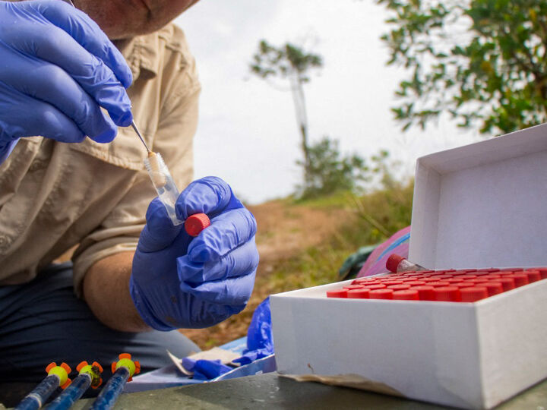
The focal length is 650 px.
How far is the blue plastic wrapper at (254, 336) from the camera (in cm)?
59.4
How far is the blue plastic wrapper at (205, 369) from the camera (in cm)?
55.4
